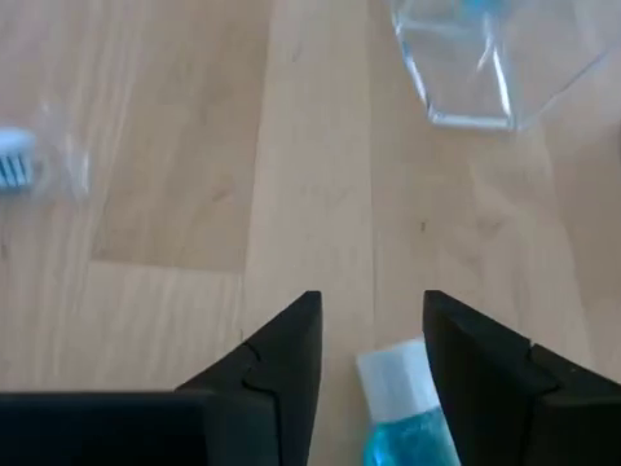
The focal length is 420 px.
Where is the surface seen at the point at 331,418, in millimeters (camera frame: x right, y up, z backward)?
(7, -59, -132)

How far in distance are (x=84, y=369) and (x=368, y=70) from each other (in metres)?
0.164

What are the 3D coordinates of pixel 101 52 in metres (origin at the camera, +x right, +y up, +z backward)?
(-0.081, 0.070, -0.166)

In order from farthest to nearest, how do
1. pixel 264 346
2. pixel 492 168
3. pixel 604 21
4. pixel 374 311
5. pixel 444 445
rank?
pixel 604 21 → pixel 492 168 → pixel 374 311 → pixel 444 445 → pixel 264 346

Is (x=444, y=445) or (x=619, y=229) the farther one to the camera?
(x=619, y=229)

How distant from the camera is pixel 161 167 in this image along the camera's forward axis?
152 mm

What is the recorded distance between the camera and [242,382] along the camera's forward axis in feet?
0.200

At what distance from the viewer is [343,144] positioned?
0.175 m

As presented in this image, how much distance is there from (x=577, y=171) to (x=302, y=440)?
19.7cm

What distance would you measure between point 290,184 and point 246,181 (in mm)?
17

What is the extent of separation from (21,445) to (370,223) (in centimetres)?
13.7

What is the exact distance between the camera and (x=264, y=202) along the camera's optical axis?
15.6 centimetres

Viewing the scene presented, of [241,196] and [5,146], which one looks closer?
[5,146]

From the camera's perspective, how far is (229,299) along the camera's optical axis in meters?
0.140

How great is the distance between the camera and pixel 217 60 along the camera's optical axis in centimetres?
17.7

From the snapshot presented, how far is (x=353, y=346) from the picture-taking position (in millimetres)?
143

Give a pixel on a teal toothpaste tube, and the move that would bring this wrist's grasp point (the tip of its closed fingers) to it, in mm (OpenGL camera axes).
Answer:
[397, 394], offset (10, -29, -16)

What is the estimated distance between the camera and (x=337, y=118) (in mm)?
180
